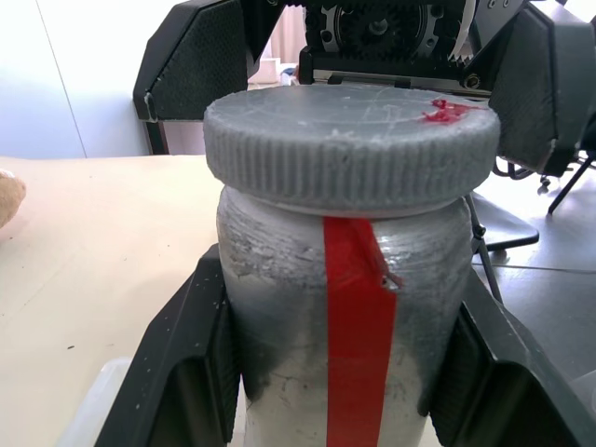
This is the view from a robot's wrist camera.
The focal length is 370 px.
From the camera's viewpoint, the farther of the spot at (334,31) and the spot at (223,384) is the spot at (334,31).
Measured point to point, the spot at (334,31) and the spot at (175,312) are 10.8 centimetres apart.
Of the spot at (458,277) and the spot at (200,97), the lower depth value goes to the spot at (458,277).
